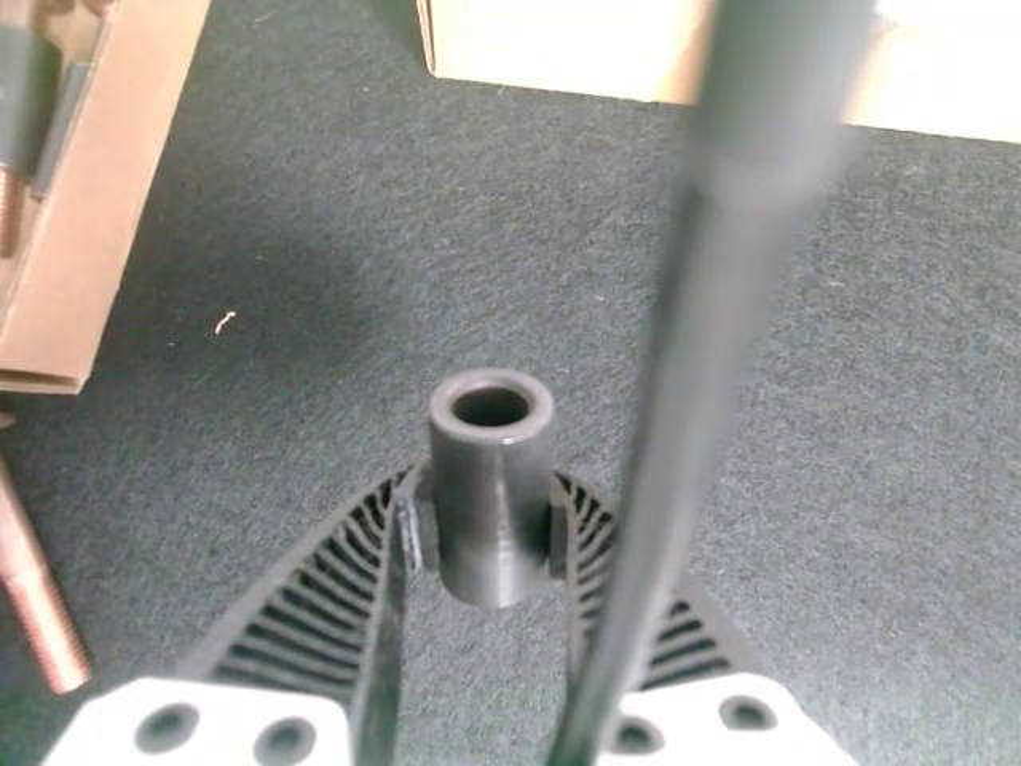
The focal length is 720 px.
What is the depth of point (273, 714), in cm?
7.3
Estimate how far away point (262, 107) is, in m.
0.204
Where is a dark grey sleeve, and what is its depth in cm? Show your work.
Position in the image: (490, 463)
Edge pixels: (433, 488), (549, 488)
Size in the image = 549 - 433 = 116 px
Physical size ≈ 1.9 cm
Depth = focal length × physical size / size in the image = 720 × 1.9 / 116 = 11.8 cm
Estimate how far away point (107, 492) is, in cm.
18.8
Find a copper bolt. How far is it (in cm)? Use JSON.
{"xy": [37, 597], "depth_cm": 17.6}
